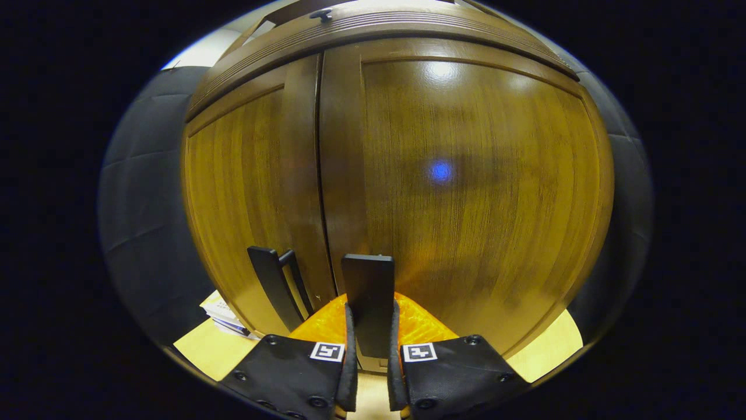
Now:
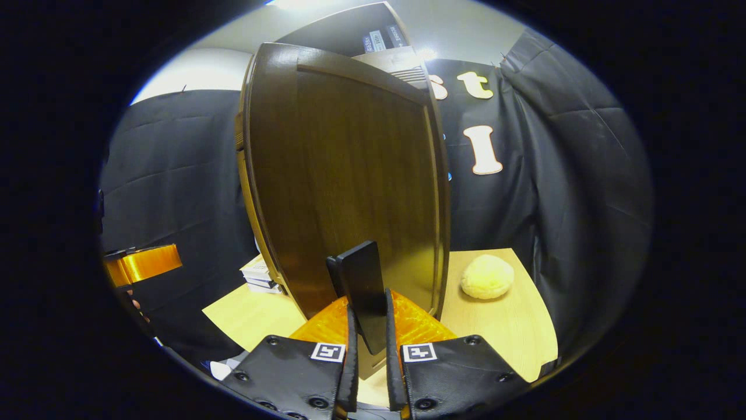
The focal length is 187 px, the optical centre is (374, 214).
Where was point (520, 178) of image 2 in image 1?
hidden
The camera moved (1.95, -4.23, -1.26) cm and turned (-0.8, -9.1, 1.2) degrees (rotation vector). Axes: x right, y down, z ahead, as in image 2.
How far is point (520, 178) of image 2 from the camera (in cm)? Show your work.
In image 1: hidden, so can't triangulate
Depth ≈ 75.4 cm
